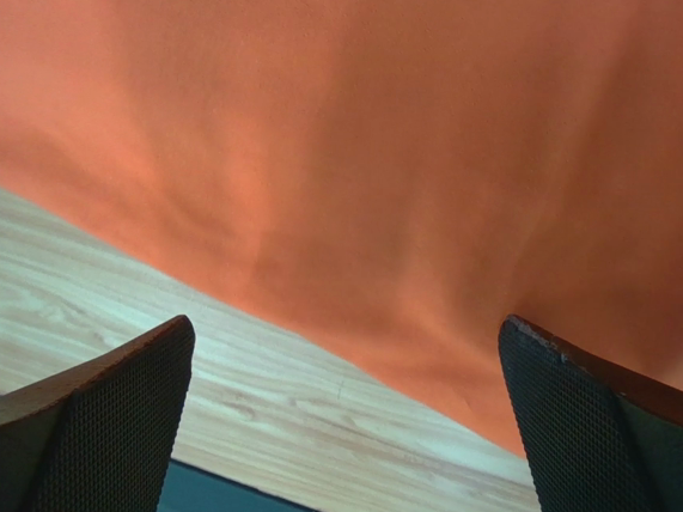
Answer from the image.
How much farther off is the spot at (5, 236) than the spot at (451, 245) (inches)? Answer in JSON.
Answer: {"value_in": 2.4}
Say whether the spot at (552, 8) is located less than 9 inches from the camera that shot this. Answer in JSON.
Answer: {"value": true}
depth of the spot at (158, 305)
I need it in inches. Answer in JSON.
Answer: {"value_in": 8.0}
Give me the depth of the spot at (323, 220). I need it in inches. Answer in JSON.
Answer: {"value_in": 6.2}
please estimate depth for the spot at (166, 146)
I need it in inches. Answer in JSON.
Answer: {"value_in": 6.3}
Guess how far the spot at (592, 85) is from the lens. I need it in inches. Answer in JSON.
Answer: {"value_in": 4.6}
